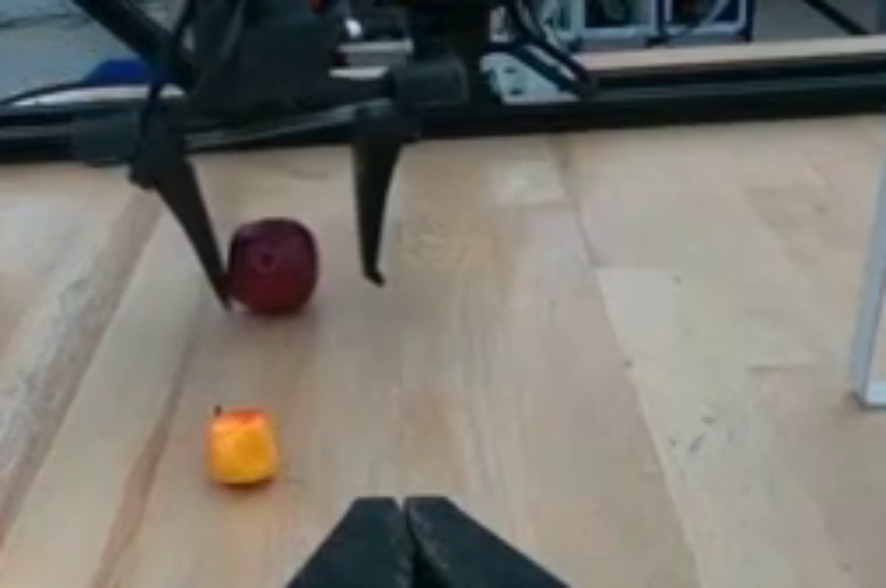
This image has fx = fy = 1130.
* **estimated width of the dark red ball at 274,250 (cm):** 4.1
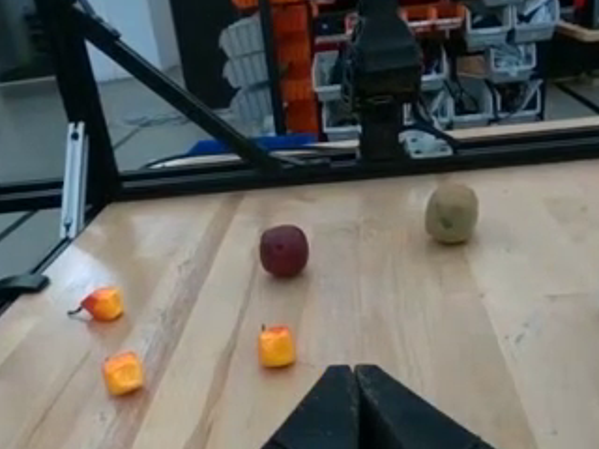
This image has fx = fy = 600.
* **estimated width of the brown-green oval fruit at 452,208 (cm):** 4.5
